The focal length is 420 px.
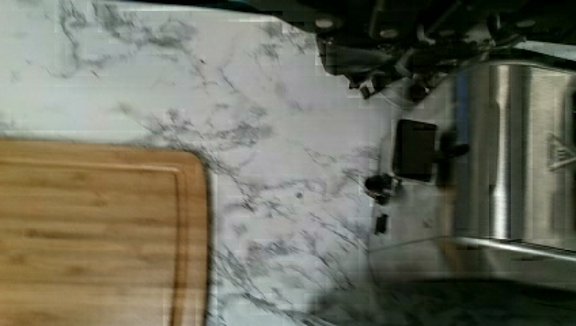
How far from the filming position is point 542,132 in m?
0.240

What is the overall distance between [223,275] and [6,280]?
174 millimetres

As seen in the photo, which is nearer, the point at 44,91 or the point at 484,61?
the point at 484,61

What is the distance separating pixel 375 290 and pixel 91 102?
12.81 inches

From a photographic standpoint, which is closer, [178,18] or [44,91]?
[44,91]

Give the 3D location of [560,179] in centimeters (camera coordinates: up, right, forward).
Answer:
(-1.2, 14.7, 23.2)

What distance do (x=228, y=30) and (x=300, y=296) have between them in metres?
0.282

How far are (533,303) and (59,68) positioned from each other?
51.5 cm

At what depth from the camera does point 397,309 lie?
0.386 metres

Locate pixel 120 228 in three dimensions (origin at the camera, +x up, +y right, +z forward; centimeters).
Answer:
(-6.0, -15.0, 36.1)

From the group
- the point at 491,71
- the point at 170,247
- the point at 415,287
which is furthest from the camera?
the point at 415,287

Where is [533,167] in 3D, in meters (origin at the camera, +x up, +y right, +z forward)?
(-0.005, 0.133, 0.235)

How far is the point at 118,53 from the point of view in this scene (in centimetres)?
43.0

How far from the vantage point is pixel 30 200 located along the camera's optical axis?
1.178 ft

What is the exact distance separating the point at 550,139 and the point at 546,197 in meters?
0.034

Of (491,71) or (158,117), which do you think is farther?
(158,117)

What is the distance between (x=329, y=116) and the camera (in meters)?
0.431

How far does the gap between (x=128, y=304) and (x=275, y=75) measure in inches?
10.04

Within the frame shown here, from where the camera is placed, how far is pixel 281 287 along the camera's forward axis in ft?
1.249

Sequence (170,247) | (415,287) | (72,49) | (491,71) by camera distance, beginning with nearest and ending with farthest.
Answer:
1. (491,71)
2. (170,247)
3. (415,287)
4. (72,49)

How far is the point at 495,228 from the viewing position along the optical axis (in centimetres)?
23.1

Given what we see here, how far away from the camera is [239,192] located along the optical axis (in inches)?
15.76

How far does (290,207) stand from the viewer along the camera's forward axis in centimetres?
40.1
